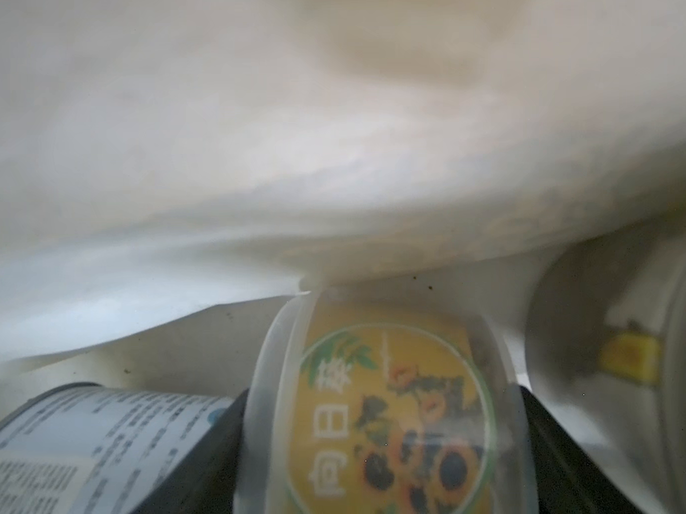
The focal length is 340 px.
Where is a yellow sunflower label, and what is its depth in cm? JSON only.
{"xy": [393, 425], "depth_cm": 6.9}
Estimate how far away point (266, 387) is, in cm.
7.6
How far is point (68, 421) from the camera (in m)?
0.09
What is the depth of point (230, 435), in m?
0.07
